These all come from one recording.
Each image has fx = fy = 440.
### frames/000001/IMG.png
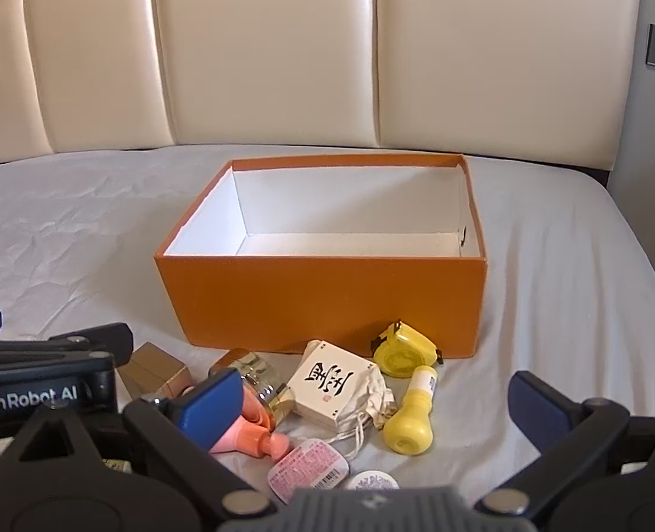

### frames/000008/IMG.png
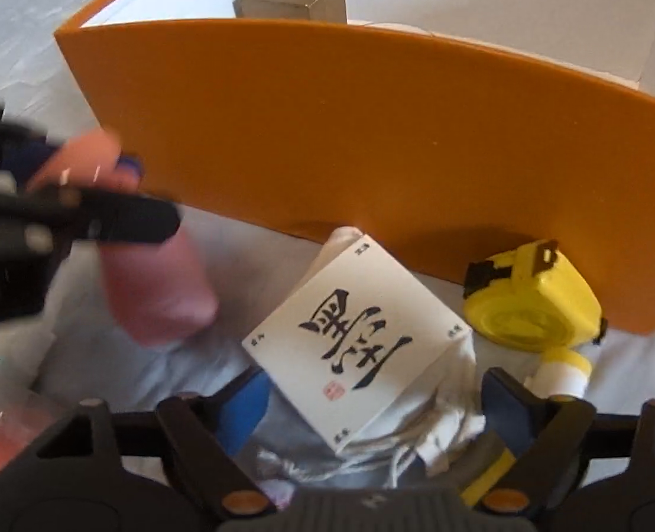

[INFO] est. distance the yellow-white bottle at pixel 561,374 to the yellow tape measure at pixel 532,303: 0.03 m
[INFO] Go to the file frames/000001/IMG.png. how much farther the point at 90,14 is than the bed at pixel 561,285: 0.33 m
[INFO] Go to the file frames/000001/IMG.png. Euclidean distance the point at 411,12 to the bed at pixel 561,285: 0.50 m
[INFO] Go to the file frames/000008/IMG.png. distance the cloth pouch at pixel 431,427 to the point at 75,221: 0.13 m
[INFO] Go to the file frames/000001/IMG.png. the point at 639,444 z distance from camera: 0.07 m
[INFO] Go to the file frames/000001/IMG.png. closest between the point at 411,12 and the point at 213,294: the point at 213,294
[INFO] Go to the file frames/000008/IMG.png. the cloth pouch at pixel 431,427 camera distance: 0.14 m
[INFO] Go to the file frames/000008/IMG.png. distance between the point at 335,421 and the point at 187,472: 0.08 m
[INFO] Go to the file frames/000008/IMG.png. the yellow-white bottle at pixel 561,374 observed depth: 0.15 m
